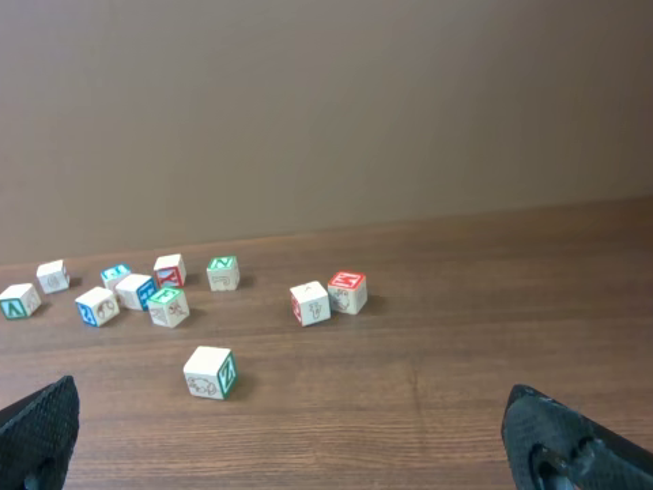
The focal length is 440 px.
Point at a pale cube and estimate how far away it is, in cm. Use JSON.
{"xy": [166, 304], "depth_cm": 45.2}
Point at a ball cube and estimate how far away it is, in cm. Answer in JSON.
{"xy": [312, 311], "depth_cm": 42.7}
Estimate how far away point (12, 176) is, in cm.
61.7
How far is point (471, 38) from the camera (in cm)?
52.0
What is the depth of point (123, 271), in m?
0.53
